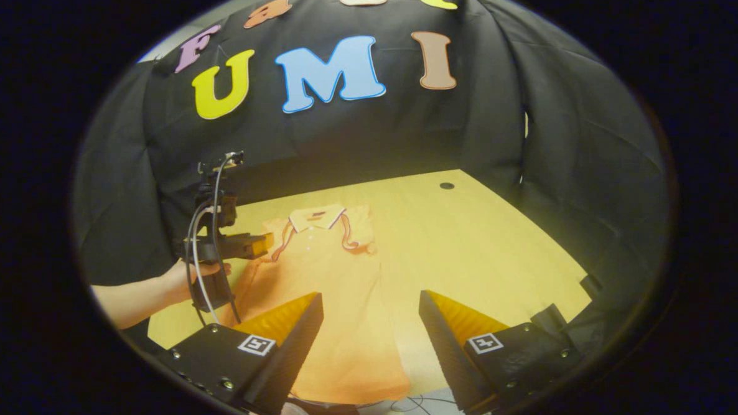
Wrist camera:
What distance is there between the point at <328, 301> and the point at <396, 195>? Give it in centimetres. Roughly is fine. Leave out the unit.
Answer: 44
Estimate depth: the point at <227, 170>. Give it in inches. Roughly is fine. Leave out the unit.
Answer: 25
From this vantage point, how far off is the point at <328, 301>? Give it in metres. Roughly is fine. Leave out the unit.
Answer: 0.32
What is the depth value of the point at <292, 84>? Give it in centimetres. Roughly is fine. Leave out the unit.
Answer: 50
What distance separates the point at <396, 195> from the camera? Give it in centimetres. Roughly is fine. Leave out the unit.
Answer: 65
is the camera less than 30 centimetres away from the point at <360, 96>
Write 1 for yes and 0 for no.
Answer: 0
